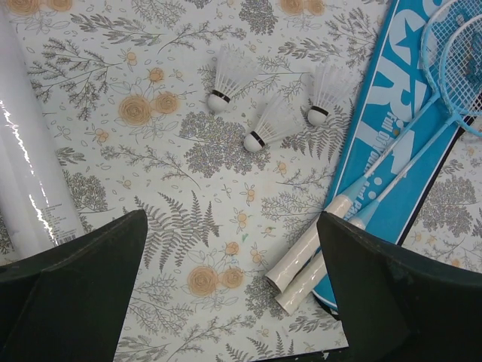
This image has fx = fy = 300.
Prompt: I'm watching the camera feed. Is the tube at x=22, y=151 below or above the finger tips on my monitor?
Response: Above.

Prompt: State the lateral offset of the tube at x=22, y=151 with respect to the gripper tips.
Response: 213 mm left.

